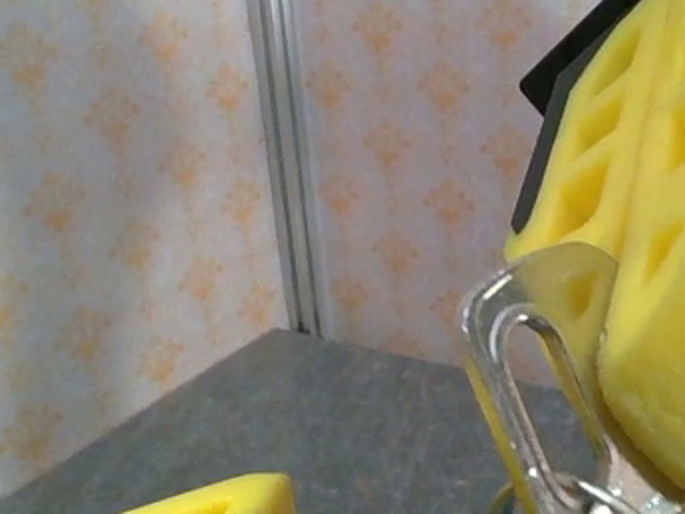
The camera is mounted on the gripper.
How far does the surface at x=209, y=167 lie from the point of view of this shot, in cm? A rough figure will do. ~84 centimeters.
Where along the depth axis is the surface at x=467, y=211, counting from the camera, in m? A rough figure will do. ~0.81 meters.
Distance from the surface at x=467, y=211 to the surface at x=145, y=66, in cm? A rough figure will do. ~35 centimeters.
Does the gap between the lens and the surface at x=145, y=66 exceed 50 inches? Nope.
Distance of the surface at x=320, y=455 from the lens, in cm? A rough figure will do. ~69 centimeters.
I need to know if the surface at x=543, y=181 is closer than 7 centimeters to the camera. Nope.
